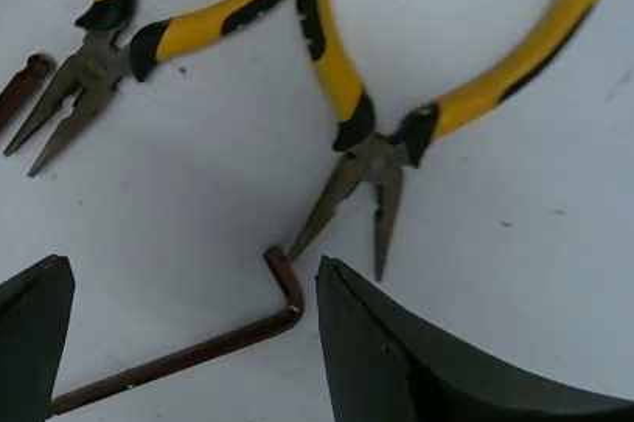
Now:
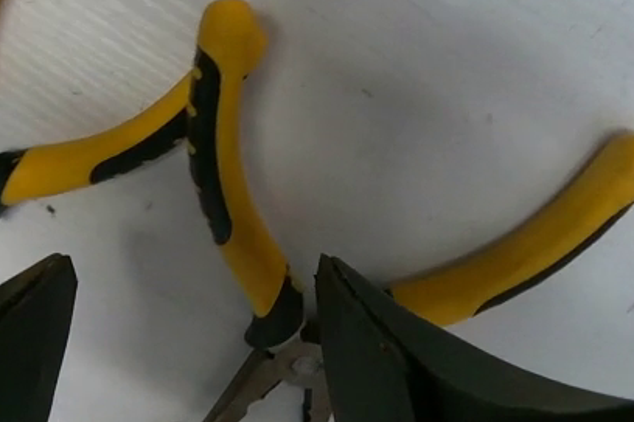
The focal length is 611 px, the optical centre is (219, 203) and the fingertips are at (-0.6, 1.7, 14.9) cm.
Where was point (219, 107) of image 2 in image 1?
out of view
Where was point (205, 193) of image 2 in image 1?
[307, 19]
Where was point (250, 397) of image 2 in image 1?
[338, 198]
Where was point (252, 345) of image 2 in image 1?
[338, 151]
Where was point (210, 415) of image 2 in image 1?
[308, 221]
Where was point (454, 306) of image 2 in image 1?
[482, 99]
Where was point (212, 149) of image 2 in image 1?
out of view
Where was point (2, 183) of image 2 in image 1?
[156, 43]
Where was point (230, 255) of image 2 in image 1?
[322, 67]
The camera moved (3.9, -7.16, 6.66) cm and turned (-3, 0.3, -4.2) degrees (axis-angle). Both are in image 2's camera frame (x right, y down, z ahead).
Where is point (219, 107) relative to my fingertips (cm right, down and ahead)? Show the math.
In image 1: out of view, so can't triangulate
Depth ≈ 13.4 cm
Right of the camera = (x − centre x) × depth ÷ focal length = (219 − 219) × 13.4 ÷ 611 = 0.0 cm
Down from the camera = (y − centre y) × depth ÷ focal length = (107 − 203) × 13.4 ÷ 611 = -2.1 cm
Offset = (right, down, depth) − fingertips = (0.0, -2.1, 13.4) − (-0.6, 1.7, 14.9) = (0.6, -3.8, -1.5) cm
Between the fingers? no
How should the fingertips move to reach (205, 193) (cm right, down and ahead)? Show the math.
In image 1: (307, 19)
Lens distortion: small
With the camera's turn undone = (307, 19) rotated by (3, -0.3, 4.2) degrees = (320, -9)
Shift in y = -9 − 193 = -202 px
Pixels from centre = -9 − 203 = -212 px
Depth = (focal length × move down − pixels from centre × move ahead) ÷ shift = (611 × (-7.16) − (-212) × 6.66) ÷ (-202) = (-4374.76 − (-1411.92)) ÷ (-202) = -2962.84 ÷ (-202) = 14.7 cm
Right of the camera = (x − centre x) × depth ÷ focal length = (205 − 219) × 14.7 ÷ 611 = -0.3 cm
Down from the camera = (y − centre y) × depth ÷ focal length = (193 − 203) × 14.7 ÷ 611 = -0.2 cm
Offset = (right, down, depth) − fingertips = (-0.3, -0.2, 14.7) − (-0.6, 1.7, 14.9) = (0.3, -1.9, -0.2) cm
Between the fingers? maybe
